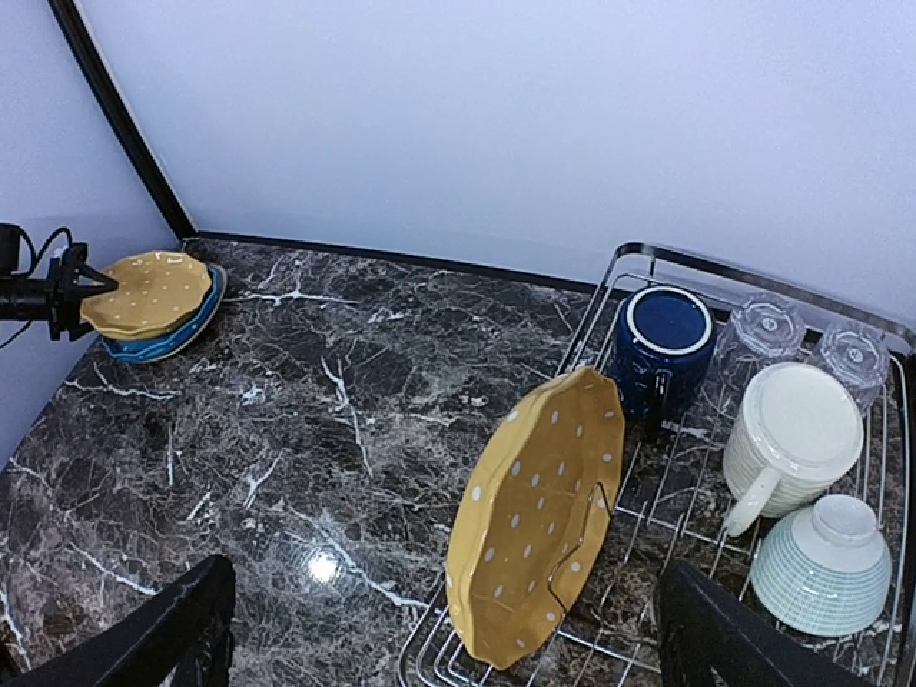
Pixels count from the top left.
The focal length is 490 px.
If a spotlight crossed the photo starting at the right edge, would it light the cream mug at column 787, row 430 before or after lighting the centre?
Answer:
Before
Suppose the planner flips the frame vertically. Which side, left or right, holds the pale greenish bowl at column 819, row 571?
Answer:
Right
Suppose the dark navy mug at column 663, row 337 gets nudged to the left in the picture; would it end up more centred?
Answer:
Yes
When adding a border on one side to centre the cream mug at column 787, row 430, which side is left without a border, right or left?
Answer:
Left
